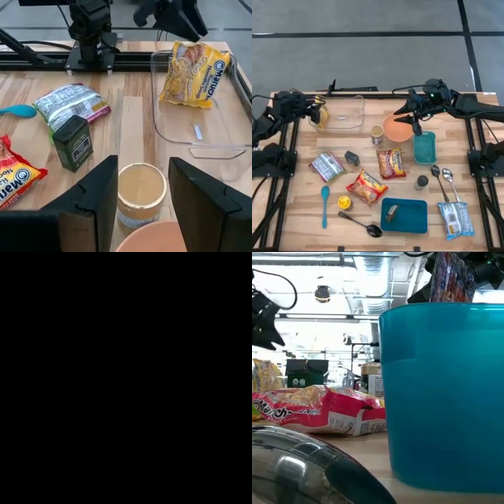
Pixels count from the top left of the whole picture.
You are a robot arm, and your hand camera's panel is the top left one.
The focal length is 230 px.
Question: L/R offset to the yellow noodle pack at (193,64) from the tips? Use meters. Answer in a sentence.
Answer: The side offset from the fingertips to the yellow noodle pack at (193,64) works out to 0.129 m right.

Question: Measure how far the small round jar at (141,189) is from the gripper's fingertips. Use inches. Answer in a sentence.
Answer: The distance separating the small round jar at (141,189) from the fingertips is 6.0 in.

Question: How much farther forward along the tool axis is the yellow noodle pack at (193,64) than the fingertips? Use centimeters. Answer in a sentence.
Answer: For the fingertips to be even with the yellow noodle pack at (193,64), the arm must advance 37.3 cm.

